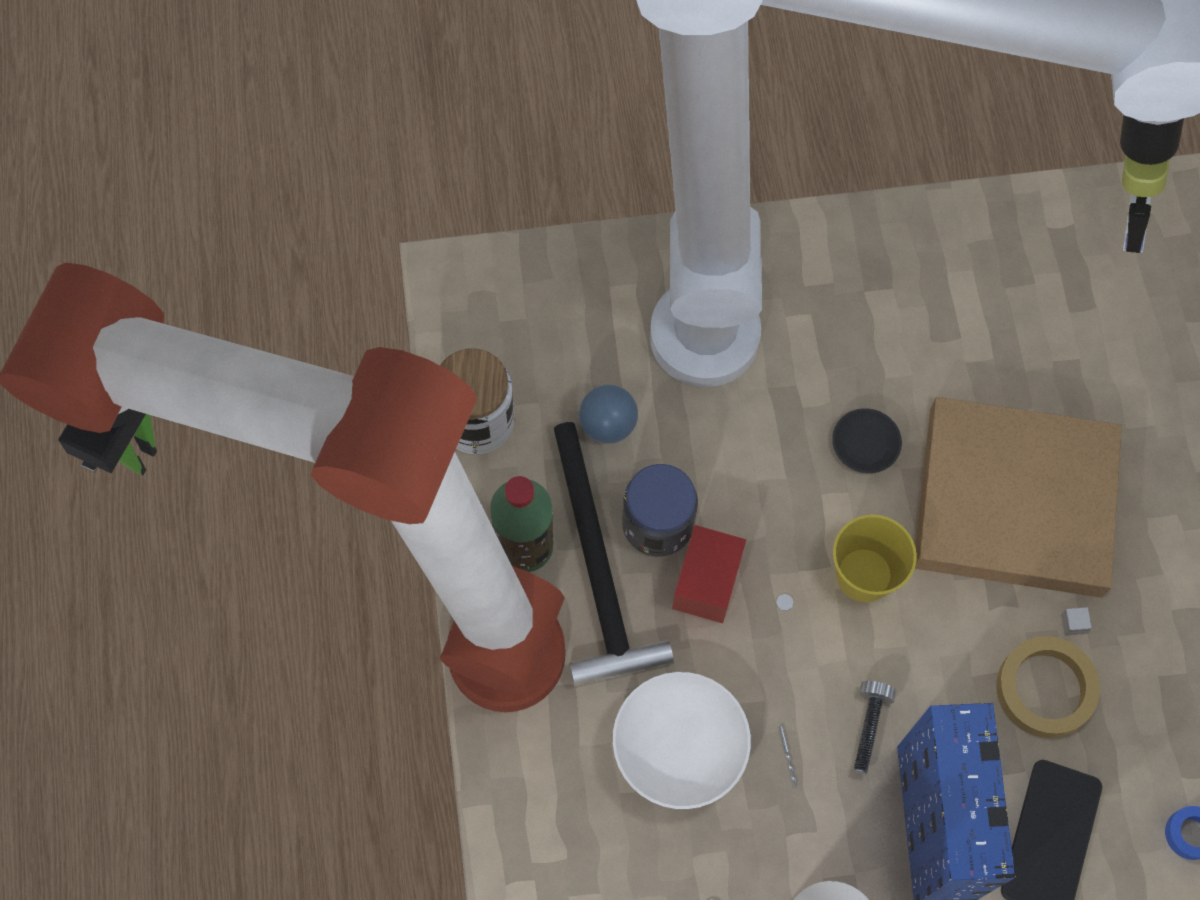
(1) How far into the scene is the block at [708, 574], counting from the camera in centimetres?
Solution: Its depth is about 195cm.
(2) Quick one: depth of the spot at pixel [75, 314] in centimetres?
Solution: Approximately 146cm.
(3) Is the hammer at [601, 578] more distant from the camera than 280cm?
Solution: No.
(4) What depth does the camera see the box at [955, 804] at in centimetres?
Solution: Around 172cm.
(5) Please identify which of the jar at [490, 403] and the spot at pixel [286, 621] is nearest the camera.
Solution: The jar at [490, 403], it seems.
